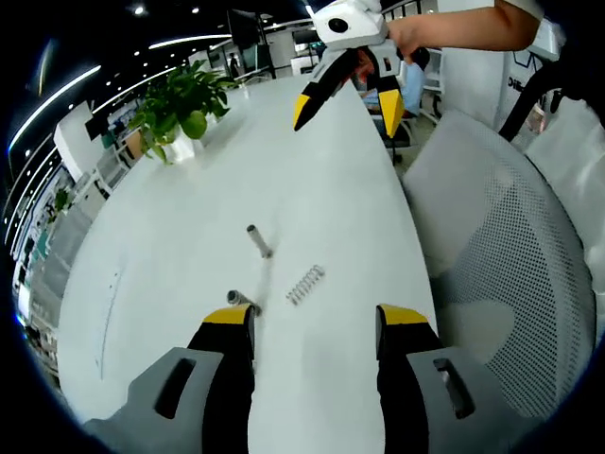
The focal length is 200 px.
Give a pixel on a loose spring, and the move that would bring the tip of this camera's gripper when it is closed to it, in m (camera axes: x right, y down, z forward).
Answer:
(304,285), offset (-0.011, 0.017, 0.113)

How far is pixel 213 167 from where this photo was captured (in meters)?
0.458

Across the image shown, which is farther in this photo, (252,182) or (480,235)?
(252,182)

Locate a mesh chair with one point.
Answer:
(492,237)

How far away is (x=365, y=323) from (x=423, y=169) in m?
0.233

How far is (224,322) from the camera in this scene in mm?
83

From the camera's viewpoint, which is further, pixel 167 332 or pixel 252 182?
pixel 252 182

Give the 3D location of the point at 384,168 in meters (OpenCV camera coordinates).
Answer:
(0.136, -0.098, 0.347)

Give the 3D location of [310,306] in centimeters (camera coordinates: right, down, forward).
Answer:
(-0.1, 9.6, 21.0)

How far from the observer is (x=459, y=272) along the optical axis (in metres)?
0.192

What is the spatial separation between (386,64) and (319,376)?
332 mm

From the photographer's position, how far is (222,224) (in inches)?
12.47

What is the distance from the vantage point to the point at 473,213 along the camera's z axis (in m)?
0.183

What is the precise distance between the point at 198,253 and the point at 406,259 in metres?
0.304

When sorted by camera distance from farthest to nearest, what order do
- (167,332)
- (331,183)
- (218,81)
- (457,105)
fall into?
(457,105) > (218,81) > (331,183) > (167,332)

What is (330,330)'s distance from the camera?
19.0 centimetres

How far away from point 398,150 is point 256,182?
3.368 ft

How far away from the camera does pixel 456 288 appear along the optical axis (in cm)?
19.0

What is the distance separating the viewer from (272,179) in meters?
0.374

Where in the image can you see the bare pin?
(257, 241)
